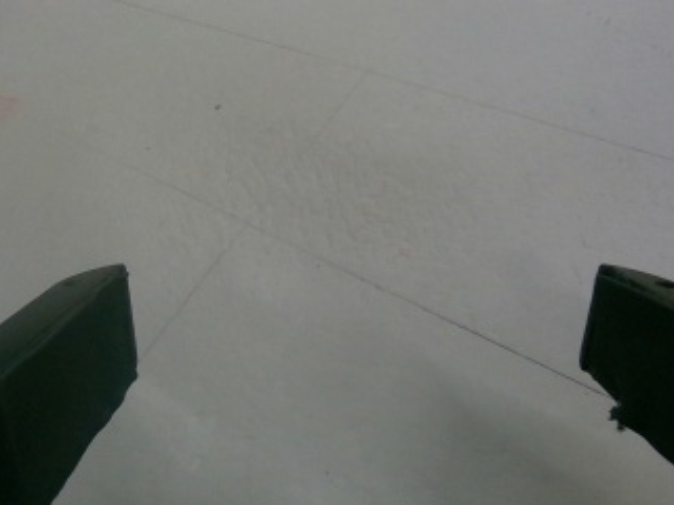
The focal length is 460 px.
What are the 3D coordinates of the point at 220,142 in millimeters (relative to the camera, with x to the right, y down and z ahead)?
(-50, -47, 193)

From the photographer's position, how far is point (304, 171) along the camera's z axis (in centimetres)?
18.1

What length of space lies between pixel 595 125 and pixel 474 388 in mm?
117

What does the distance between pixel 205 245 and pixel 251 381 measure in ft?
0.181

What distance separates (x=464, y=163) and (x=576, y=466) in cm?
10.6

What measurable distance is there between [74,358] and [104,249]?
0.376 ft

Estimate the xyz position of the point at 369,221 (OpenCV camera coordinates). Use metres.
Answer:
(0.012, -0.011, 0.167)

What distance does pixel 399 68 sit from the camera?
207 millimetres

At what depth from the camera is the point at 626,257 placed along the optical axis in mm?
153

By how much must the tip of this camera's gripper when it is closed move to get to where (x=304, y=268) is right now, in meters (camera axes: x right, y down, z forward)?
(-0.015, -0.001, 0.047)

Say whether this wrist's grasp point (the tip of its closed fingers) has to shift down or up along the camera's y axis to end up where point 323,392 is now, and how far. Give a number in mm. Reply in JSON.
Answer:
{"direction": "down", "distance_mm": 36}

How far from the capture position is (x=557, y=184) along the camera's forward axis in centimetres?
16.9

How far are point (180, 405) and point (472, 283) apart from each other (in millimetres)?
101

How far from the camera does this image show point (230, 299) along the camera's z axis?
6.14 inches

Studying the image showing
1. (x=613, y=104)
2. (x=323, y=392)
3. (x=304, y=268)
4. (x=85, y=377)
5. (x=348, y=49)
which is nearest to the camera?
(x=85, y=377)

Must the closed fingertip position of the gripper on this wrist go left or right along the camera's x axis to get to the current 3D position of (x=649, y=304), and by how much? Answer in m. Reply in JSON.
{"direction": "right", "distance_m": 0.048}

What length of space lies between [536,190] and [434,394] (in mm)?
84

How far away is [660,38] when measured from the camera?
203mm

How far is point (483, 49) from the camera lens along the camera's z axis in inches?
8.23

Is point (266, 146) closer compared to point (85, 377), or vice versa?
point (85, 377)

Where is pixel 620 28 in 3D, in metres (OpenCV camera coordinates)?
(0.126, -0.100, 0.208)

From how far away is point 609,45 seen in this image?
0.667 ft

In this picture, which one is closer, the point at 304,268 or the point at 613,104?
the point at 304,268

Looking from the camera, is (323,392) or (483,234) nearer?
(323,392)

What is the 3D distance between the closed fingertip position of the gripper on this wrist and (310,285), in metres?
0.046

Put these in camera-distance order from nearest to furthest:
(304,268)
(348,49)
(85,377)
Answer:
(85,377)
(304,268)
(348,49)

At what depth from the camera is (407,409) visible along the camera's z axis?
13.4cm
